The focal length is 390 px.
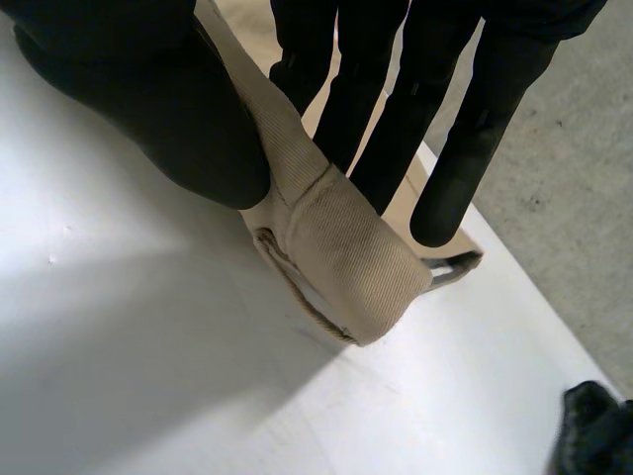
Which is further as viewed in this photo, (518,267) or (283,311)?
(518,267)

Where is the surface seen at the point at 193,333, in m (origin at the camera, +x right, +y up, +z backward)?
(-0.053, -0.044, -0.172)

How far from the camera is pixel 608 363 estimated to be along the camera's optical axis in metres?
0.561

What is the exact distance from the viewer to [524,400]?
0.340 meters

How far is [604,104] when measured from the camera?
0.532 metres

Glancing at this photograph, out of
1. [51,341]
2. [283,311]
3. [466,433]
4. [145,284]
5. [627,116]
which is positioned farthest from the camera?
[627,116]

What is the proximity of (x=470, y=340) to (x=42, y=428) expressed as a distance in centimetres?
31.2

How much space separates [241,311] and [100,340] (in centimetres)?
6.8

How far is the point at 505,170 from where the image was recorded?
24.20 inches

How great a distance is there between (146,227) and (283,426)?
4.45 inches

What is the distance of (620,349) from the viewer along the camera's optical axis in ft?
1.810

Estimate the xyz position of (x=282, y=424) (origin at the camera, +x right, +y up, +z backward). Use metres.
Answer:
(-0.014, -0.085, -0.175)

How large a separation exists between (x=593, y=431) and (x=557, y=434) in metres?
0.030

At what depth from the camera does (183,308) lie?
0.578 feet

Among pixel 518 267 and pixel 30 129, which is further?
pixel 518 267

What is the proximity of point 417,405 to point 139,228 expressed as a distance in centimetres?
19.3

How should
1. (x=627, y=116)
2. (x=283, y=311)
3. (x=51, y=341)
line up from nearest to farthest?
(x=51, y=341), (x=283, y=311), (x=627, y=116)

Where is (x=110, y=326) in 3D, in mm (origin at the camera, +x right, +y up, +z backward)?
(-79, -36, -150)

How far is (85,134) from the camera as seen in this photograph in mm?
198

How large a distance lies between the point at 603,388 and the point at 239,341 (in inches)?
14.72

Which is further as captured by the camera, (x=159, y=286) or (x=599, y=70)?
(x=599, y=70)

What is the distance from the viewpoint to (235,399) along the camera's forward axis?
0.167 metres

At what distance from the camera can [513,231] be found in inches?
24.35
